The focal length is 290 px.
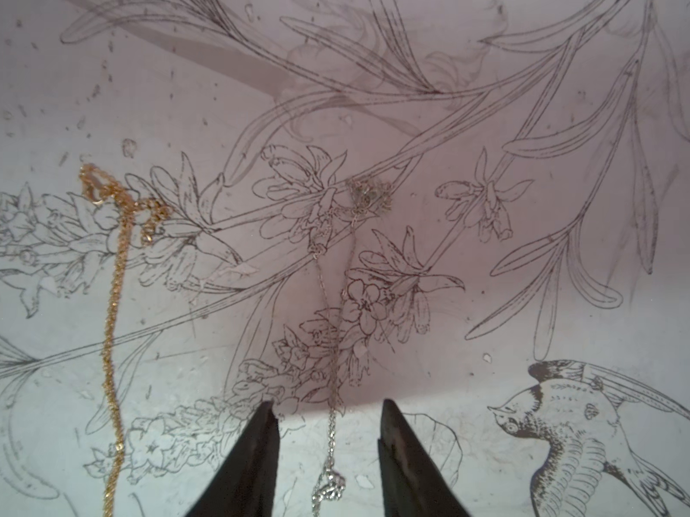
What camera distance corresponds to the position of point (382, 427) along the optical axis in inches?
3.91

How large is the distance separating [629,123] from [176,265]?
217 mm

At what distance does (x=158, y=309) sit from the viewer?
11.3 cm

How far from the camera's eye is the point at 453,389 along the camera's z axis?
137mm

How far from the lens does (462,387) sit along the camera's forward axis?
5.44 inches

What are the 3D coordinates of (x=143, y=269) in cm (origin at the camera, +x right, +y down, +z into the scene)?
(-8.1, 0.4, 11.1)

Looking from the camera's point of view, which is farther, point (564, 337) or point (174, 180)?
point (564, 337)

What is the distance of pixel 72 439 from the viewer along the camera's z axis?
10.9cm

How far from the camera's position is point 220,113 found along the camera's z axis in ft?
0.37

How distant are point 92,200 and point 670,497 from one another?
0.30 meters

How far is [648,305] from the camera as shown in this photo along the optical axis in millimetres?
154

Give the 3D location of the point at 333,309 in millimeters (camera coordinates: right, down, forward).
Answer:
(-6, 20, 126)

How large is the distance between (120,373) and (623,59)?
26.0 centimetres

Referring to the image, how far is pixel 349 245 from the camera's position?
12.6cm

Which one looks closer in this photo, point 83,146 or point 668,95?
point 83,146

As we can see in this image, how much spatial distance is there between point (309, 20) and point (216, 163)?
0.07 metres

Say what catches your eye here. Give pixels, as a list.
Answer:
- silver chain (332, 447)
